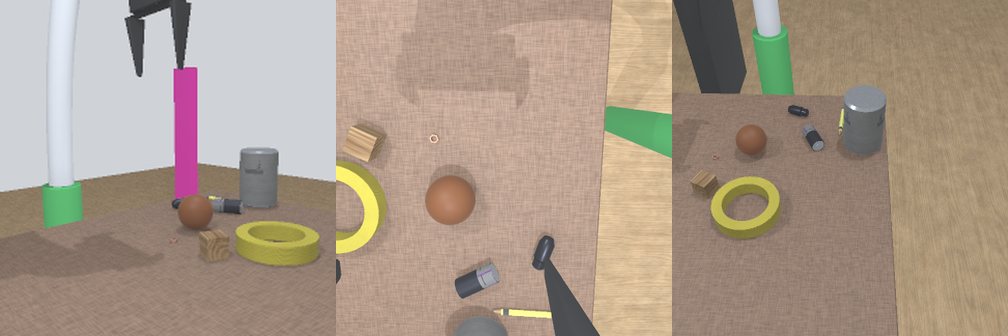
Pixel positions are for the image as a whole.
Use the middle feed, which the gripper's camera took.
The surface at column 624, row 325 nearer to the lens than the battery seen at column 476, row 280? No
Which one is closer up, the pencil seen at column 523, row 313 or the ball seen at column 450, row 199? ball
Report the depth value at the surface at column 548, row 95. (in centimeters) 37.9
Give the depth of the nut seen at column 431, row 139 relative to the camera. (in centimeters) 39.1
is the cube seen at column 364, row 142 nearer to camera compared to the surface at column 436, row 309 Yes
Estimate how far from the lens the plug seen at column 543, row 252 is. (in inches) 15.8
